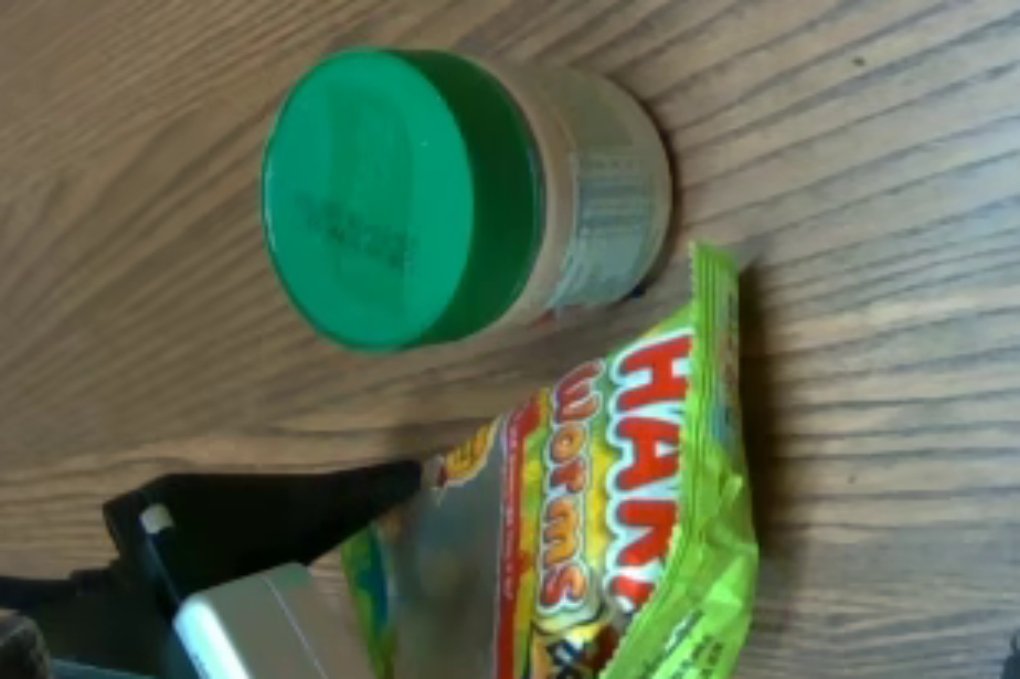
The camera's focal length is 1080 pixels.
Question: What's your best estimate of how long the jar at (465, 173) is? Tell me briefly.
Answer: It's 0.100 metres long.

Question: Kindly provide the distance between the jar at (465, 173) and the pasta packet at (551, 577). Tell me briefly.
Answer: Roughly 0.092 metres in a straight line.

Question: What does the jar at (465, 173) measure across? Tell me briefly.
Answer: I'd put it at 0.058 metres.

